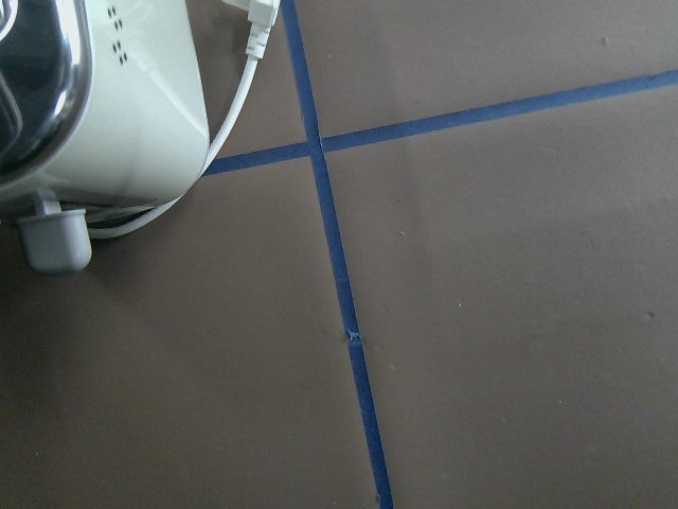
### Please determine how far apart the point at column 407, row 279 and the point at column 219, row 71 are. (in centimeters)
19.2 cm

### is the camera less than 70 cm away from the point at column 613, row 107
yes

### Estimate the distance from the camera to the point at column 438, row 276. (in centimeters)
34.3 cm

